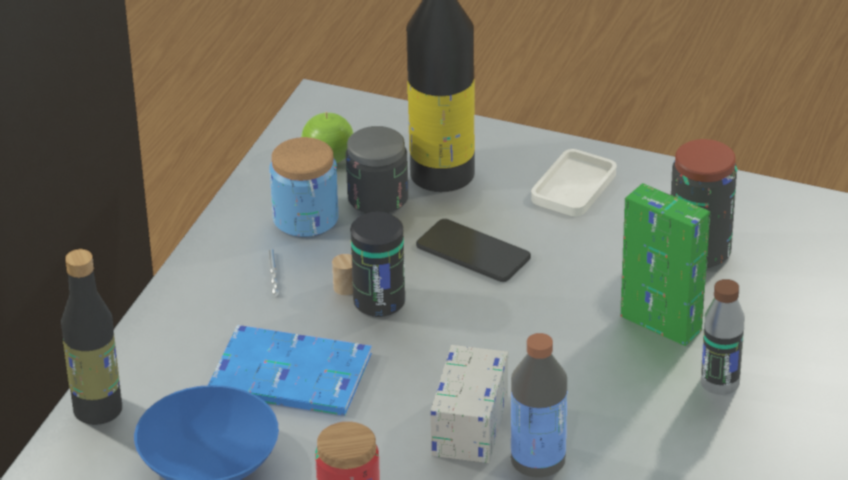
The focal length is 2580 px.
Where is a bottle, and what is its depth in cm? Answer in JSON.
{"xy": [723, 340], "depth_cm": 306.2}
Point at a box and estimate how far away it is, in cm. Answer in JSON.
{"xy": [664, 263], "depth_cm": 313.4}
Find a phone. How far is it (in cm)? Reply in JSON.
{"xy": [473, 250], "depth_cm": 333.3}
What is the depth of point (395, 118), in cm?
358.5
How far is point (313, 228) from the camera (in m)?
3.361
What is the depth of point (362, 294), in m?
3.223
